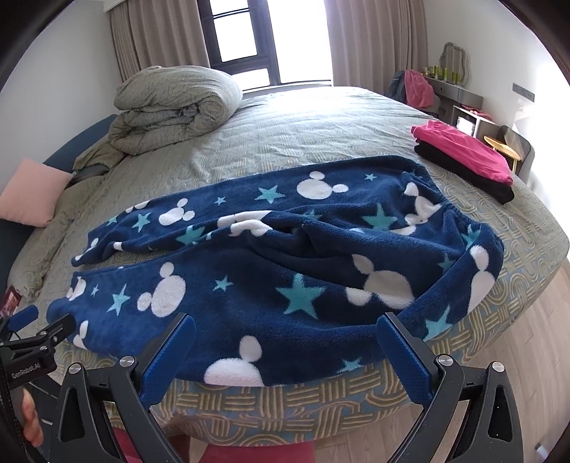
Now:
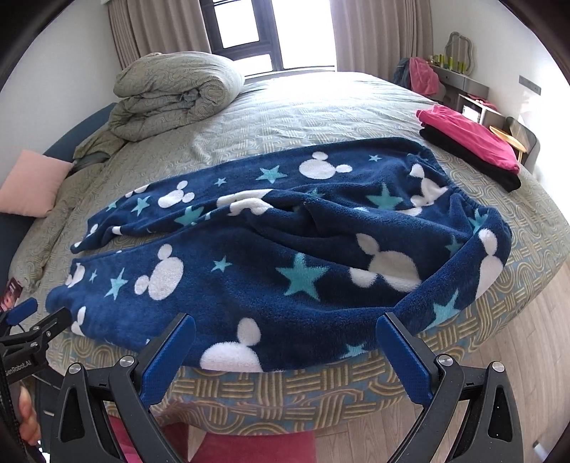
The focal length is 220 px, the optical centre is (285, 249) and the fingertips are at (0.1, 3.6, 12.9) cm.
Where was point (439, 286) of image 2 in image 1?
[431, 303]
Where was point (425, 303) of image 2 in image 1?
[417, 320]
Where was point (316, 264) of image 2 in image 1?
[314, 284]
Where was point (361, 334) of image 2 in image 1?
[356, 350]
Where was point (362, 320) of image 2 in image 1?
[357, 336]
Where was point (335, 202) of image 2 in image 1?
[331, 224]
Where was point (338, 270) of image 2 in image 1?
[335, 289]
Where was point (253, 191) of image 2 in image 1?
[253, 212]
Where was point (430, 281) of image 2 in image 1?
[422, 298]
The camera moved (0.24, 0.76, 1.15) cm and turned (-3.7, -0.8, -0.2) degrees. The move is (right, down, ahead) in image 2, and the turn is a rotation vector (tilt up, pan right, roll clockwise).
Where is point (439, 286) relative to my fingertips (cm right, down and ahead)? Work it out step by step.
Match in image 1: (431, 303)
Lens distortion: too large to triangulate
Estimated depth ≈ 16.2 cm
Right of the camera ≈ 14.0 cm
Down from the camera ≈ 3.4 cm
From the fingertips = (right, down, depth) - fingertips = (14.0, 3.4, 16.2) - (0.1, 3.6, 12.9) = (13.9, -0.2, 3.3) cm
Between the fingers? no
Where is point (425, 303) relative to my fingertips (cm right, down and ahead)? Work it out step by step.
Match in image 1: (417, 320)
Lens distortion: too large to triangulate
Estimated depth ≈ 15.9 cm
Right of the camera ≈ 12.2 cm
Down from the camera ≈ 4.7 cm
From the fingertips = (right, down, depth) - fingertips = (12.2, 4.7, 15.9) - (0.1, 3.6, 12.9) = (12.1, 1.1, 3.0) cm
Between the fingers? no
